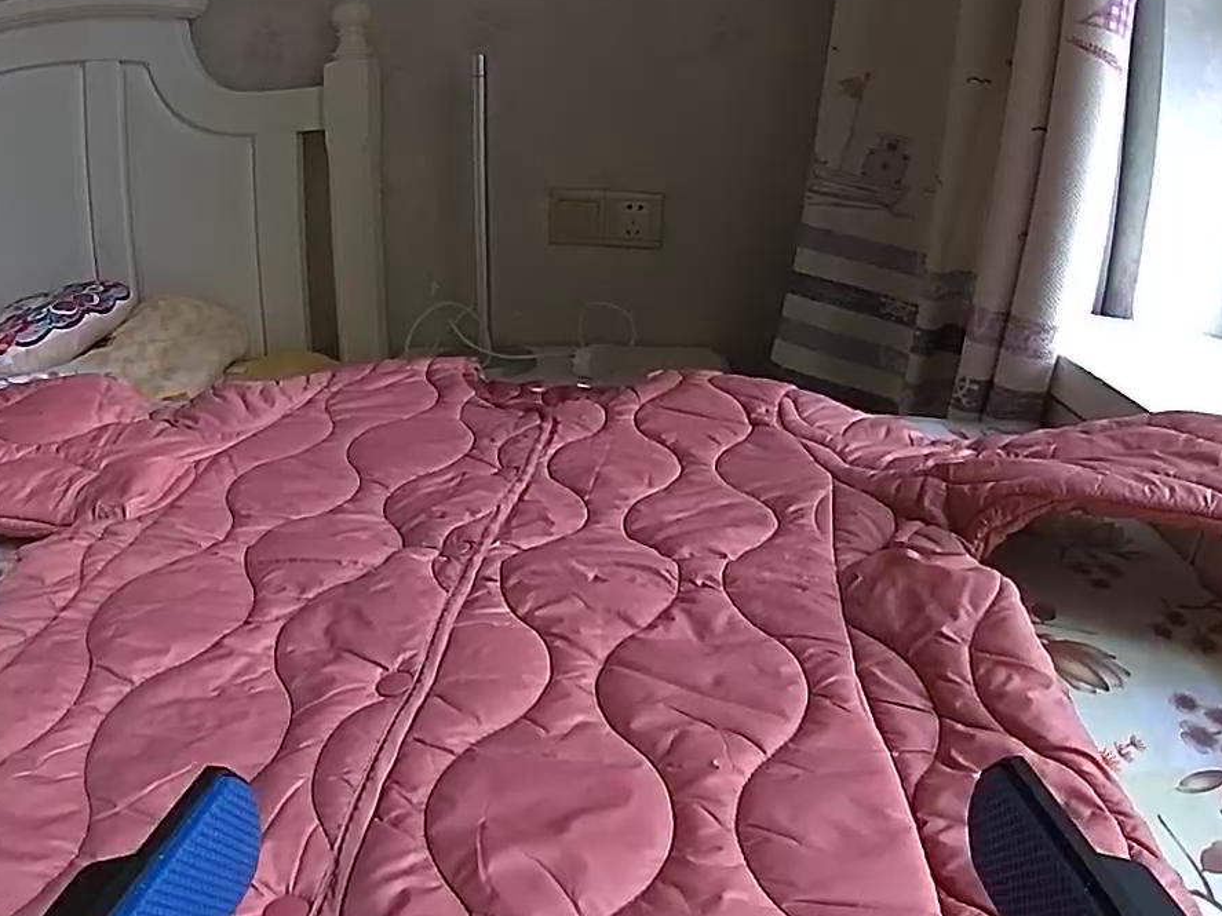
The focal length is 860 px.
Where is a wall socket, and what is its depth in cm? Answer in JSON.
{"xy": [608, 215], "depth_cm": 127.0}
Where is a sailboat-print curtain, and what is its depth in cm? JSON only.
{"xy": [970, 40], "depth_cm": 69.6}
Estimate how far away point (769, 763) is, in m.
0.279
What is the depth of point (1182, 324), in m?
0.842
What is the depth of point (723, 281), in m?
1.322
